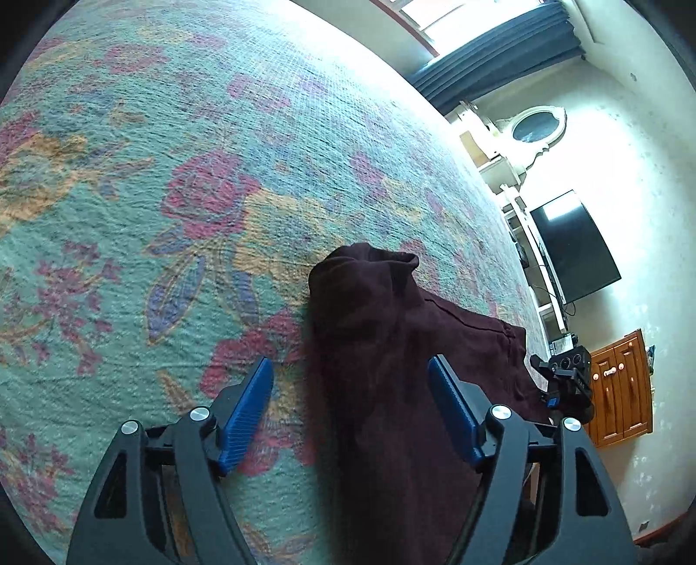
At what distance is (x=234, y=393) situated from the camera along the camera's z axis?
7.6 cm

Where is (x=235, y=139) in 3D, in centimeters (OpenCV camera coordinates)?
(-6.9, -9.1, 13.0)

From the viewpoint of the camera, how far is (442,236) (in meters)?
0.33

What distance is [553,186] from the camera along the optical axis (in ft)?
5.60

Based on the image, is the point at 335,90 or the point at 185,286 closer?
the point at 185,286

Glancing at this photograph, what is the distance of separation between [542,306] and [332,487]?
1.78 metres

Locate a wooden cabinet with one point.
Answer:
(622,387)

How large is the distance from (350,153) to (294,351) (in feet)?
0.65

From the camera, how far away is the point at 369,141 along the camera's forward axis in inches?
11.77

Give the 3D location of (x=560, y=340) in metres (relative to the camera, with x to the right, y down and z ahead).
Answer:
(1.339, 0.312, 1.301)

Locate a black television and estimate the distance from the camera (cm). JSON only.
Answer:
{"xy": [574, 247], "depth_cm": 137.5}

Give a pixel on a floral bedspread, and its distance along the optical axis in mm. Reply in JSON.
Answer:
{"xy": [174, 174], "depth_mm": 94}

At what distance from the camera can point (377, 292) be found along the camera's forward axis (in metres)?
0.12

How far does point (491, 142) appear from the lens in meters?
1.92

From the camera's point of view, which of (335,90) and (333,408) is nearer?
(333,408)

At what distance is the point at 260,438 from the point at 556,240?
6.998ft

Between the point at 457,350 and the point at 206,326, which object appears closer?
the point at 206,326

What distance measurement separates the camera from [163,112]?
97 millimetres

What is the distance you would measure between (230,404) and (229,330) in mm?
30

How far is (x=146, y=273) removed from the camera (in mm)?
75
